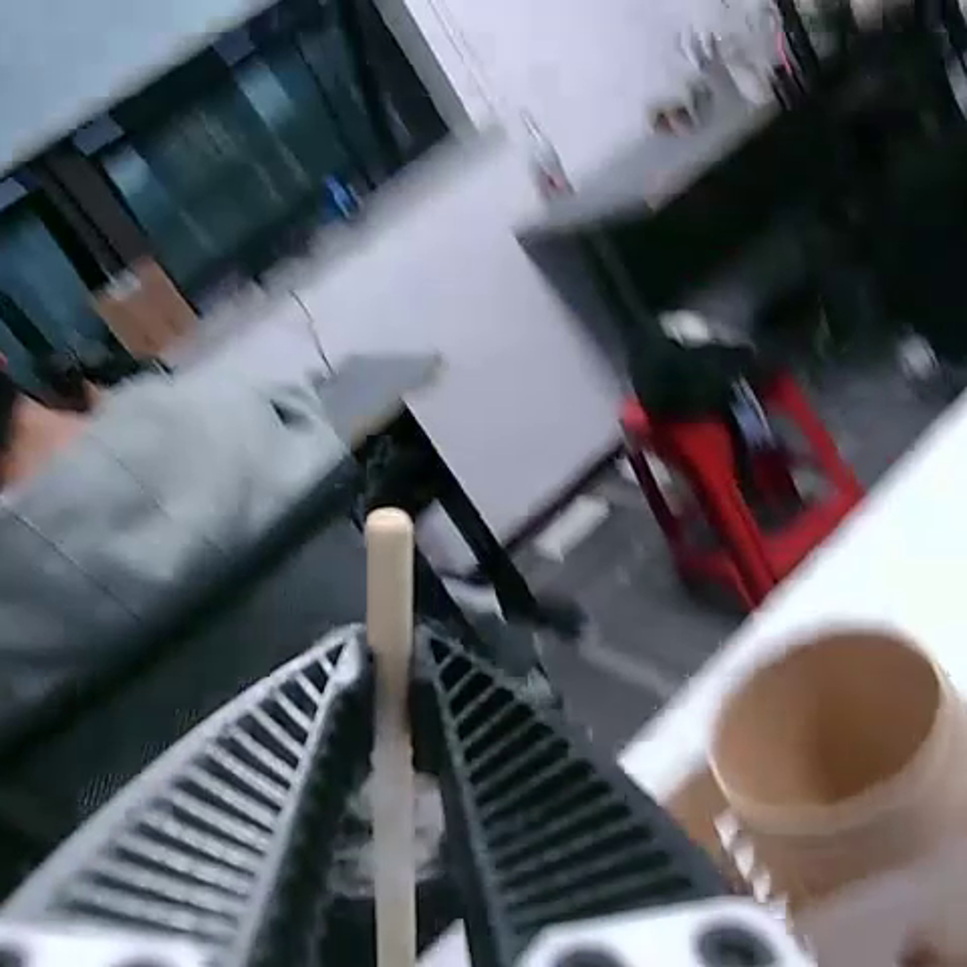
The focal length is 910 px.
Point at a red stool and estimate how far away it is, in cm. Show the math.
Location: (720, 544)
Endpoints: (656, 519), (832, 441)
Size in pixels = √((832 - 656)² + (519 - 441)²) = 193 px
Physical size ≈ 39.5 cm
Distance from the camera = focal length · physical size / size in pixels = 910 · 39.5 / 193 = 186.2 cm
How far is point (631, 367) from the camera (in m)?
1.791
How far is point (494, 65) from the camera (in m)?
2.367
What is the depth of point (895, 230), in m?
1.915
